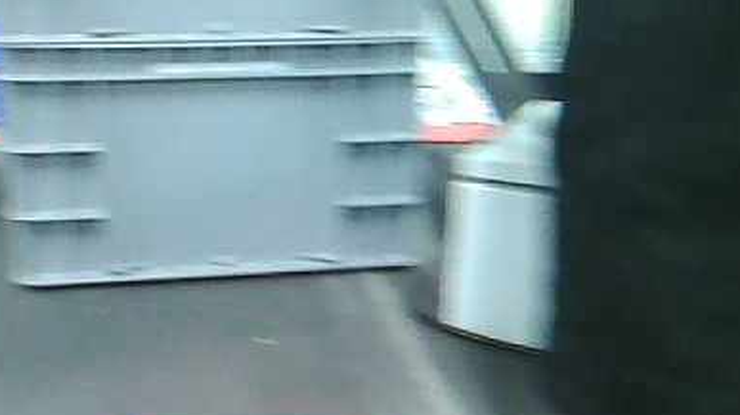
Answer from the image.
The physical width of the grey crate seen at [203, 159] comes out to 22 centimeters.
